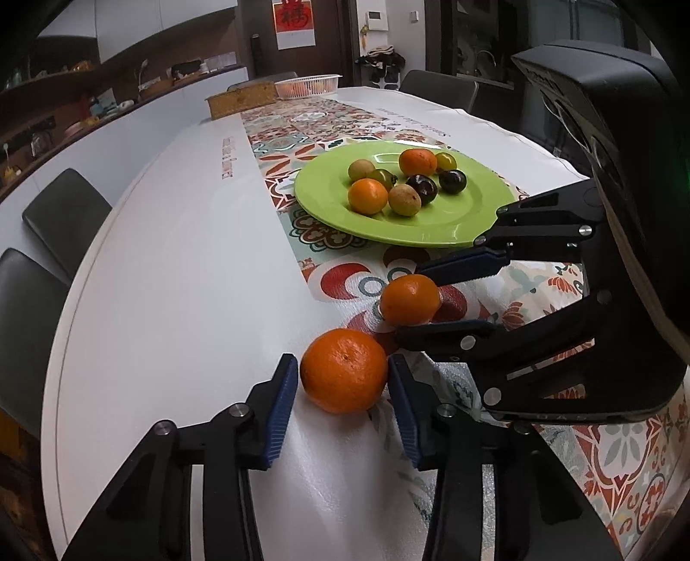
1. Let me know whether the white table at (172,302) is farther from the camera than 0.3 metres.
no
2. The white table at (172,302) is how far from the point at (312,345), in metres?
~0.137 metres
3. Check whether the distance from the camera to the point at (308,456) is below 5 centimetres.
no
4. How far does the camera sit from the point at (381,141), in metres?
~0.303 metres
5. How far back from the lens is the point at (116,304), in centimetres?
~18.3 centimetres
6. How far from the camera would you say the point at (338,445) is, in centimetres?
~11.3 centimetres
